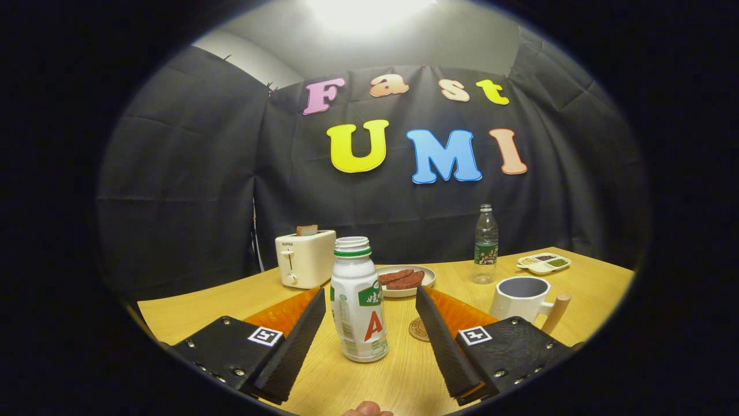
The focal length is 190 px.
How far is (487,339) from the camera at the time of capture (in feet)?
0.184

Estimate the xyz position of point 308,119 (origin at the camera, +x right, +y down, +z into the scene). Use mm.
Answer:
(-355, -587, 843)

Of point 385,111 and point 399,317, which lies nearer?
point 399,317

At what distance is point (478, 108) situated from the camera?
72.0 cm

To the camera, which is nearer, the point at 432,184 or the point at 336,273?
the point at 336,273

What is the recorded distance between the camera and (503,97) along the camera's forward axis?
0.681 m

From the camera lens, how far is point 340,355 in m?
0.167

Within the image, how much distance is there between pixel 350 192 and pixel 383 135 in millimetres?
334

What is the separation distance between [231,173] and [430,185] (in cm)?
92.6

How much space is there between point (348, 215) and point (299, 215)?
236 millimetres

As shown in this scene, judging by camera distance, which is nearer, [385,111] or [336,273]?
[336,273]

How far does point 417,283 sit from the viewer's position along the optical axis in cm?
34.6

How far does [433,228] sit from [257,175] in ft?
2.992

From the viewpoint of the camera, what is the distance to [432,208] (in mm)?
759

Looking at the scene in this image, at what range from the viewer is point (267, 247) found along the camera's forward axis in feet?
2.710

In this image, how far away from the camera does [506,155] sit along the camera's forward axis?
0.703 m

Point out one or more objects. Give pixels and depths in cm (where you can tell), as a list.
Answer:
- coaster [418, 329]: 21.7 cm
- clear water bottle [485, 245]
- table [231, 300]: 28.7 cm
- toaster [305, 258]: 40.8 cm
- cup [523, 297]
- plate [399, 293]: 32.4 cm

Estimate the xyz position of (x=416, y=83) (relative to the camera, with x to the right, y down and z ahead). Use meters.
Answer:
(0.224, -0.822, 0.769)
